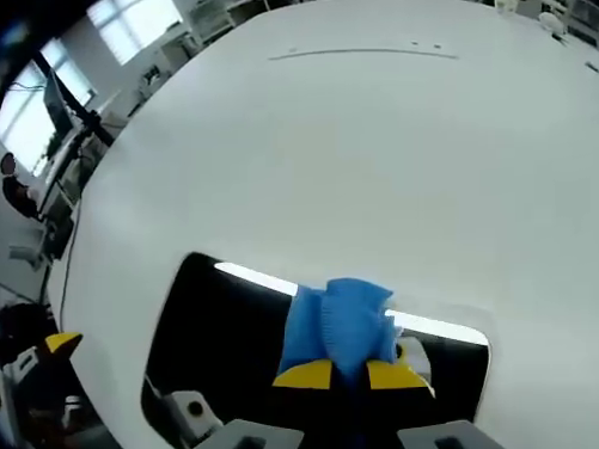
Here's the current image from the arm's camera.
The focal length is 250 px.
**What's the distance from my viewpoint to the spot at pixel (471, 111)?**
Its depth is about 18.5 centimetres.

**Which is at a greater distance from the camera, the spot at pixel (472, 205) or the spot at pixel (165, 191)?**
The spot at pixel (165, 191) is the farther one.

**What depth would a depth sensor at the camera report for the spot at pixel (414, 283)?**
The depth is 13.4 centimetres.

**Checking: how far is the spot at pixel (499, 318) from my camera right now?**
Its depth is about 10.4 centimetres.

